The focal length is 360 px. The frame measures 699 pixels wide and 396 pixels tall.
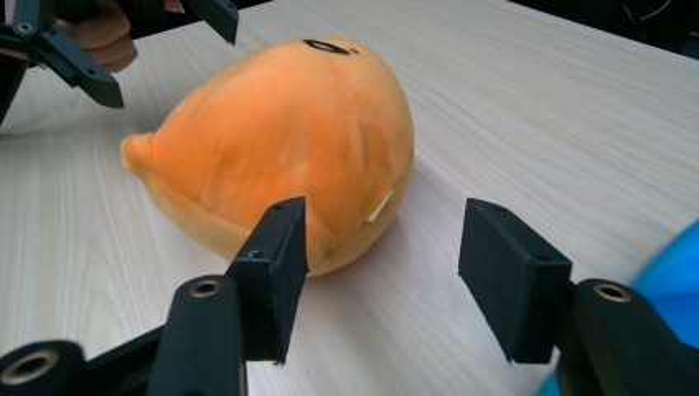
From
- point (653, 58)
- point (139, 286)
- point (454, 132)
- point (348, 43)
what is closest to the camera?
point (348, 43)

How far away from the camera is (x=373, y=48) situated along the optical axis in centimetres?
41.6

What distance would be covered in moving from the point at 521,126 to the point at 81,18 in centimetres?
33.9

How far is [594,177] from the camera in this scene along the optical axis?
24.8 cm

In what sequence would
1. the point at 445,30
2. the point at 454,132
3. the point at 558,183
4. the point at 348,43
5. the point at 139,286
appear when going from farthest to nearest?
1. the point at 445,30
2. the point at 454,132
3. the point at 558,183
4. the point at 139,286
5. the point at 348,43

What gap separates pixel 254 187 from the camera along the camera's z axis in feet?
0.499

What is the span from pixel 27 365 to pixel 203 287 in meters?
0.026

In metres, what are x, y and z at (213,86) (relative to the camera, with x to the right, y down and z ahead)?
(-0.063, -0.051, 0.165)

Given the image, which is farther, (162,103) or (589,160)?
(162,103)

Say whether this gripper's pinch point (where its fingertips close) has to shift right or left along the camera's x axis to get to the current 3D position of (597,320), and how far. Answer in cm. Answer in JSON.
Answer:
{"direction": "right", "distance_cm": 3.0}

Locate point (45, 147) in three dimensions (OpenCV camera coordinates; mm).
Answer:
(-278, -46, 326)

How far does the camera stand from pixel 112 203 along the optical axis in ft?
0.877

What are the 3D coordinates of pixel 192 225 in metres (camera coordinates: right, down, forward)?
(-0.070, 0.012, 0.160)

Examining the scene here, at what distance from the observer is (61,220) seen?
0.258m

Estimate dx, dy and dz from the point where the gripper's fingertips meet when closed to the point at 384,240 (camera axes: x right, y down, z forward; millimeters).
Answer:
(14, 20, 112)

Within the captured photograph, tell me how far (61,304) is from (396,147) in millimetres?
215

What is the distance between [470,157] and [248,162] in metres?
0.182

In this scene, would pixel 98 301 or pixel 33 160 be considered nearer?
pixel 98 301

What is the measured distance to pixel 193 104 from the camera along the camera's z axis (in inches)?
6.44

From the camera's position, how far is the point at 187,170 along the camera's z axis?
0.155 metres

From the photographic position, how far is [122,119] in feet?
1.144

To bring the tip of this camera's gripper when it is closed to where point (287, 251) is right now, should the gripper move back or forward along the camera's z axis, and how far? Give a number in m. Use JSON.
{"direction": "back", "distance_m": 0.033}

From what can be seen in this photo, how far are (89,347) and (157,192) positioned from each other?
0.331 ft

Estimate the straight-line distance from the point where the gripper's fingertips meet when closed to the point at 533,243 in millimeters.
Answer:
49

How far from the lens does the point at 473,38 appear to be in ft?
1.364

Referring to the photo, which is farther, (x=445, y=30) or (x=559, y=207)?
(x=445, y=30)
